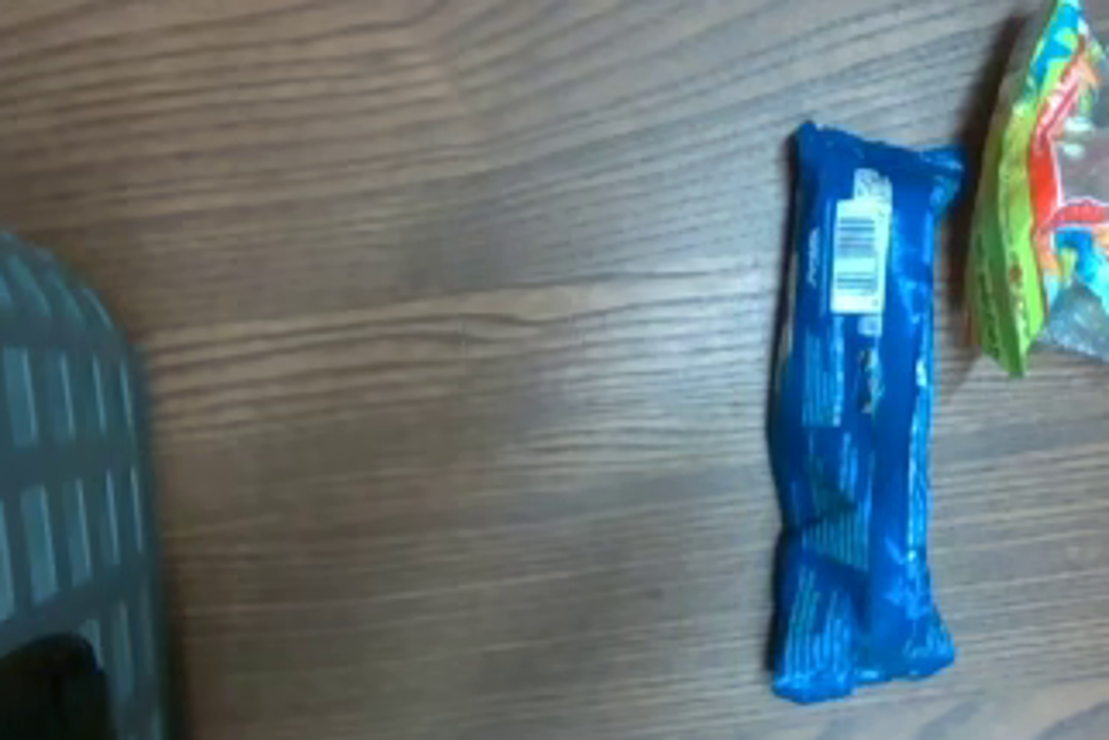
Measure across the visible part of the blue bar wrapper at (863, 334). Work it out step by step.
Physical size: about 18.0 cm
Opposite edges: (858, 684), (866, 143)
Apparent size = sqrt((866 - 858)^2 + (684 - 143)^2) = 541 px
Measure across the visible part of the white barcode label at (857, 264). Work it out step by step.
Physical size: about 4.0 cm
Opposite edges: (854, 310), (864, 190)
Apparent size = sqrt((864 - 854)^2 + (310 - 190)^2) = 120 px
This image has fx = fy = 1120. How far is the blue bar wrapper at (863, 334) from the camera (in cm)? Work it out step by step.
Depth = focal length * physical size / apparent size = 1120 * 18.0 / 541 = 37.3 cm
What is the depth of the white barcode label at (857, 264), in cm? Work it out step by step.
Depth = focal length * physical size / apparent size = 1120 * 4.0 / 120 = 37.3 cm
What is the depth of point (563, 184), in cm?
39.2
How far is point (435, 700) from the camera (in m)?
0.380
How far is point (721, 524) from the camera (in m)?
0.388
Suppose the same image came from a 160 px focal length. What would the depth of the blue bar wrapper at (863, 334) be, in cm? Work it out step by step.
Depth = focal length * physical size / apparent size = 160 * 18.0 / 541 = 5.3 cm
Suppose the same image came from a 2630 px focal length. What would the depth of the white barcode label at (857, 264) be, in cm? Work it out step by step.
Depth = focal length * physical size / apparent size = 2630 * 4.0 / 120 = 87.7 cm
